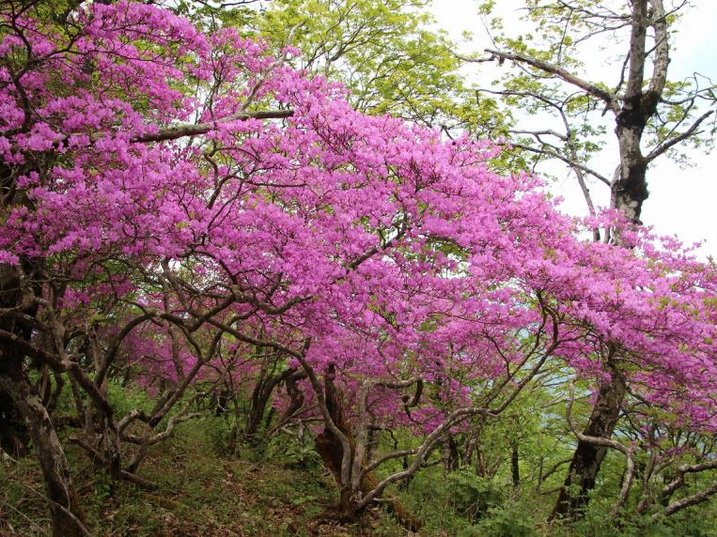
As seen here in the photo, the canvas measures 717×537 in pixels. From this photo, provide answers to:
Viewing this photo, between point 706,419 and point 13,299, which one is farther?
point 706,419

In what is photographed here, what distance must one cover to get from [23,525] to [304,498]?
3.59 meters

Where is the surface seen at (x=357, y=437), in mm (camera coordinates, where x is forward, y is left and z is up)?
(7458, 16, -2505)

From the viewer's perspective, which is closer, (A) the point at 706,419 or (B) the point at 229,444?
(A) the point at 706,419

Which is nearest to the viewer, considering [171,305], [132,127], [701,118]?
[132,127]

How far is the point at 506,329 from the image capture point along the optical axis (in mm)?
9185

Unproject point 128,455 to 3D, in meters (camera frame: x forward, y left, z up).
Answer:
(7.86, 3.61, -2.94)

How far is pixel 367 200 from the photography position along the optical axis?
6268 mm

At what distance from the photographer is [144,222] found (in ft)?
17.4

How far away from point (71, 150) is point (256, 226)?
2.25 metres

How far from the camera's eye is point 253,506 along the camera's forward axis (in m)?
7.09

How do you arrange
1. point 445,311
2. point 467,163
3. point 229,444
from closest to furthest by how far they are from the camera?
point 467,163
point 445,311
point 229,444

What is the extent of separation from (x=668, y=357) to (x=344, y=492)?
4.88 metres

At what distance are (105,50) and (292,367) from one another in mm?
5900

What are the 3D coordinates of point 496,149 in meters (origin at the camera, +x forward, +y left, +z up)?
(7.02, -1.91, 1.64)

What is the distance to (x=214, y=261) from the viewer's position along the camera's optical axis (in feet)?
23.5

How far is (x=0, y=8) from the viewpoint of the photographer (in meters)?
5.53

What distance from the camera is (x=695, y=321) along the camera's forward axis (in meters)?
6.54

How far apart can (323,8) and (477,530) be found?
627 inches

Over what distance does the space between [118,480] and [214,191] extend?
3836 millimetres

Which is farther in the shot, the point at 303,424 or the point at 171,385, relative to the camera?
the point at 171,385

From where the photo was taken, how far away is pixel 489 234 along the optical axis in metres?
6.44

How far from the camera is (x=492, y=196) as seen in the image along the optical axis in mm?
6897
